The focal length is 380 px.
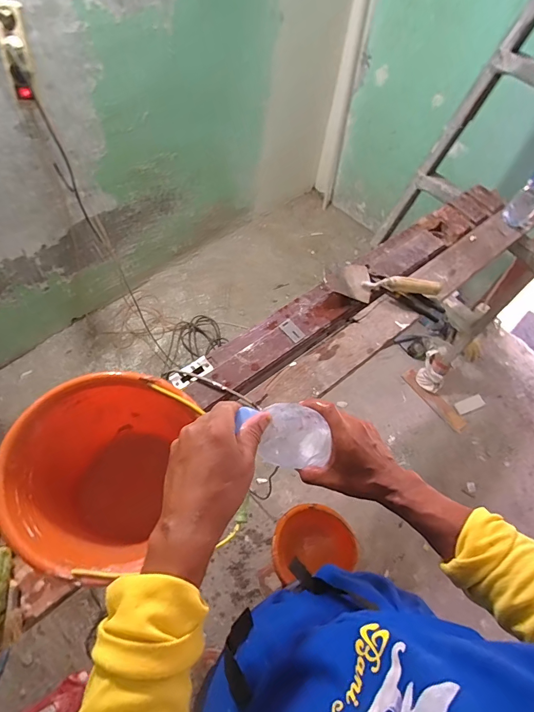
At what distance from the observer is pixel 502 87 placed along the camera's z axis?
1144 millimetres

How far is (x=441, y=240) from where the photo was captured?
1059mm

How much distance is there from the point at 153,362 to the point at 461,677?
148.9cm

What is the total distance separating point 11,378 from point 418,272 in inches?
61.09

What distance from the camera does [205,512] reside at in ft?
1.03

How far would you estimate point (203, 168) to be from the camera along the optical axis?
62.05 inches

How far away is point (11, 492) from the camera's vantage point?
496 millimetres

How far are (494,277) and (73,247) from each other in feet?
5.35

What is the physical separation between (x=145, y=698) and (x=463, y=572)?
341 millimetres

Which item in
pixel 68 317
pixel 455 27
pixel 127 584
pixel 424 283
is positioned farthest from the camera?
pixel 68 317

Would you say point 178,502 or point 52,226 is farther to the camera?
point 52,226

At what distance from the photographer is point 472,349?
1.73 meters

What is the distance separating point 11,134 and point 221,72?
0.71 metres

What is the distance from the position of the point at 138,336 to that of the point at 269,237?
966mm

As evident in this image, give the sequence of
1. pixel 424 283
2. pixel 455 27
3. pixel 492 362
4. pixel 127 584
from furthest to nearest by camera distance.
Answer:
pixel 492 362 → pixel 455 27 → pixel 424 283 → pixel 127 584

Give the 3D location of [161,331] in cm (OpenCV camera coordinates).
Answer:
(-46.0, -10.2, 166.0)

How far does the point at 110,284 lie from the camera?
1614 millimetres

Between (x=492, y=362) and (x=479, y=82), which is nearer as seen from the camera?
(x=479, y=82)

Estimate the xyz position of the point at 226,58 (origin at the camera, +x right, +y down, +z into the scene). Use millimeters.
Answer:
(-134, -987, 1289)

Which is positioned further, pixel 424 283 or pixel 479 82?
pixel 479 82

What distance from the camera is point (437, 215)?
43.16 inches

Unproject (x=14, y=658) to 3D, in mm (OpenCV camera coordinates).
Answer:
(-760, 912, 1120)

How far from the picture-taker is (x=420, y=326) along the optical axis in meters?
1.75
